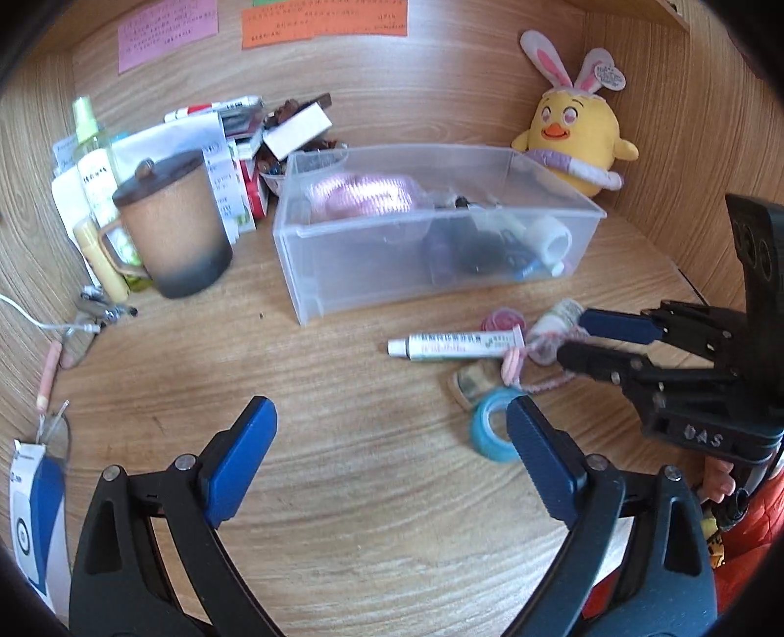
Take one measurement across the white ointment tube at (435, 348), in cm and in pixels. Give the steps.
Real span ≈ 8.5 cm
Opposite edges: (388, 352), (523, 341)
Span in the image = sqrt((523 - 388)^2 + (352 - 341)^2) = 135 px
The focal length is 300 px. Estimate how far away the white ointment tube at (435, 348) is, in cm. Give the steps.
Depth = focal length * real span / span in the image = 300 * 8.5 / 135 = 18.9 cm
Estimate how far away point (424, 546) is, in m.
0.113
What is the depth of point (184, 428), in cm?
14.9
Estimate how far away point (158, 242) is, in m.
0.180
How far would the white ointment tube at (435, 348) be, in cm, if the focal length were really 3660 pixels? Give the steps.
Depth = focal length * real span / span in the image = 3660 * 8.5 / 135 = 230.4 cm
